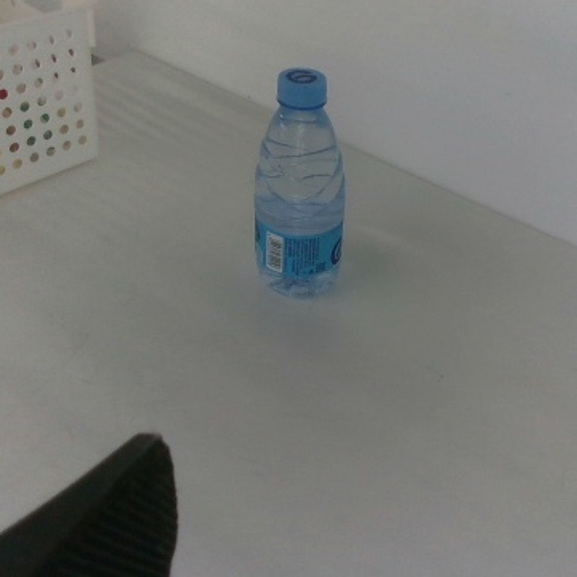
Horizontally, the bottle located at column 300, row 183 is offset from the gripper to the left.
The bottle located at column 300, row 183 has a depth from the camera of 48 centimetres.
